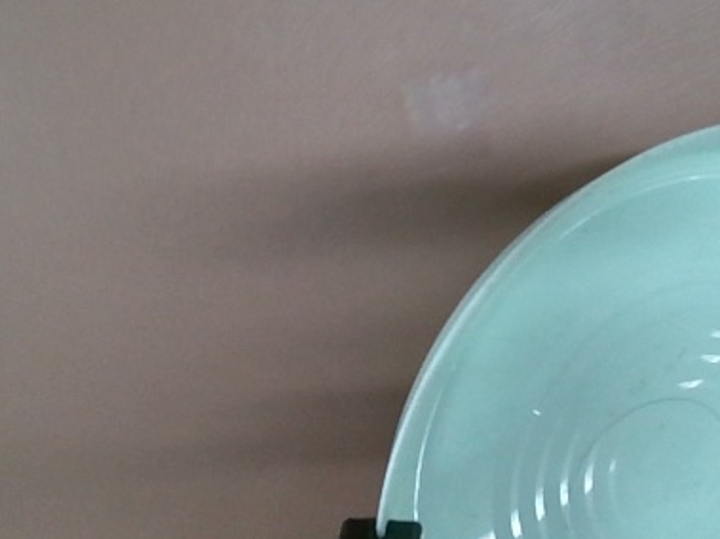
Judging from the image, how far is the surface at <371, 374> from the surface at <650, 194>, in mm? About 131mm
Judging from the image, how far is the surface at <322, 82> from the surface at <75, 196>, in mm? About 96mm
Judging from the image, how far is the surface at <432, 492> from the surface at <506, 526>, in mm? About 24mm
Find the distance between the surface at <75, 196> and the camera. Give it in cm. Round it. About 27cm
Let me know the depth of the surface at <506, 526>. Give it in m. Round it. About 0.18m
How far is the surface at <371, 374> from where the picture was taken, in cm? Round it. About 26cm
